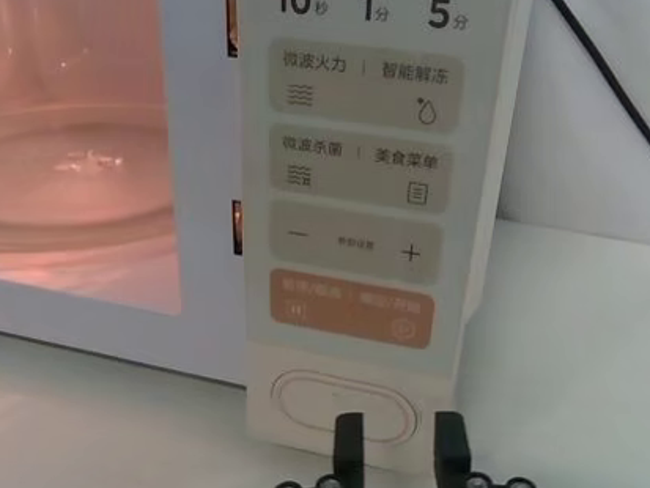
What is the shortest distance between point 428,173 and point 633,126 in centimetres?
31.6

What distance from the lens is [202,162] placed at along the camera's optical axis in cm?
20.6

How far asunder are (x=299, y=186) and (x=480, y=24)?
7.4cm

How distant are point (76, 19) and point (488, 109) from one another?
455 millimetres

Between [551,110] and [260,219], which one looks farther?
[551,110]

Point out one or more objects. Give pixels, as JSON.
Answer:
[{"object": "button", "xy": [347, 405]}]

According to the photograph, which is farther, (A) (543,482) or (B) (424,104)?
(A) (543,482)

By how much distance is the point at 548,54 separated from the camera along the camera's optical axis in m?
0.428

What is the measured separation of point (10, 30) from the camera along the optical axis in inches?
20.88

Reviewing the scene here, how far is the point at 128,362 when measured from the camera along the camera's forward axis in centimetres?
31.9

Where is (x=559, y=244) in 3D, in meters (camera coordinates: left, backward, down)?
(-0.176, -0.453, 0.000)

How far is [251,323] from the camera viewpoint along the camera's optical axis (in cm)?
22.9

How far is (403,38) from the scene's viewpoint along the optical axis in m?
0.168

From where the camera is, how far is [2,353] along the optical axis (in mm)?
324

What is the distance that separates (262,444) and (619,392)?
18.2 cm

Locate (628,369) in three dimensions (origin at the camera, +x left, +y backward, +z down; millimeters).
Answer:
(-165, -326, 68)

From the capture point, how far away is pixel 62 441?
0.276 metres

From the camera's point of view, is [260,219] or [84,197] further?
[84,197]
